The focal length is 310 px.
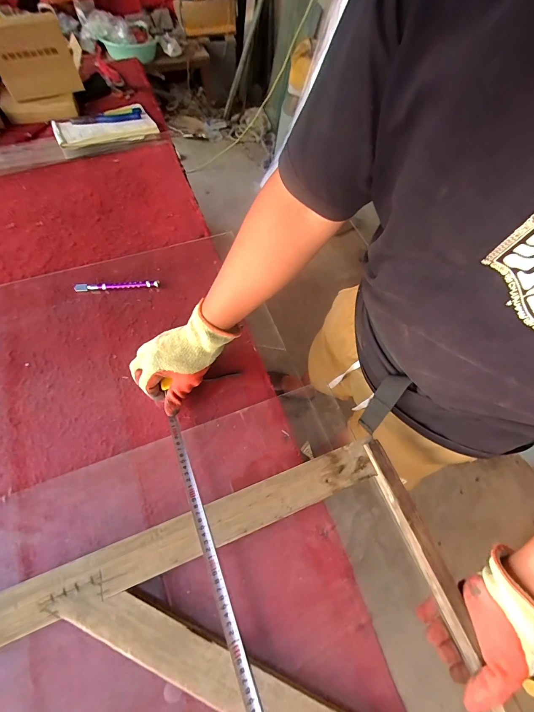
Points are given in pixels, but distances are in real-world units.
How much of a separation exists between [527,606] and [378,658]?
20.4 cm

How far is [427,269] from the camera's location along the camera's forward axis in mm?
275

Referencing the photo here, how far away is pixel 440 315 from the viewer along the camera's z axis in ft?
0.92

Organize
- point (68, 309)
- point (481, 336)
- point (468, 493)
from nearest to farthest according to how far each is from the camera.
point (481, 336)
point (68, 309)
point (468, 493)

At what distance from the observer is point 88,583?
16.45 inches

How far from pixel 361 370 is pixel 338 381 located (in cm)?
8.6

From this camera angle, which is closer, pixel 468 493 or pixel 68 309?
pixel 68 309

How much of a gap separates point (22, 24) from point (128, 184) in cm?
69.2

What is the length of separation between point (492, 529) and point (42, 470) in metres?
1.60

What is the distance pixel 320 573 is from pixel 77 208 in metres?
0.97

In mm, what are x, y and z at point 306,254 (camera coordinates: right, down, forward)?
(51, -131, 399)

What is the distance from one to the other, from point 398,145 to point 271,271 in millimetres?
200

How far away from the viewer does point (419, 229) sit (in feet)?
0.83

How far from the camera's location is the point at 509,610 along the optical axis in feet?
1.20

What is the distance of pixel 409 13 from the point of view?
0.18 metres

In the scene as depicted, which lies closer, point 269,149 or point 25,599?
point 25,599

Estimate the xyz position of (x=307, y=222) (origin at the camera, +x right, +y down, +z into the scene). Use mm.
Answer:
(48, -159, 364)

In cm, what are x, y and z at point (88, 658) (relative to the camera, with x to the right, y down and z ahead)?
(-23.4, 39.6, 40.2)

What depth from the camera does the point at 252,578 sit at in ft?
1.46

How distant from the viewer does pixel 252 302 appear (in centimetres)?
44.5

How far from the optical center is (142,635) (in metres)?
0.40

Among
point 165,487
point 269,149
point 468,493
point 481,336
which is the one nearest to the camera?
point 481,336

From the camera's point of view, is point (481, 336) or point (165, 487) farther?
point (165, 487)
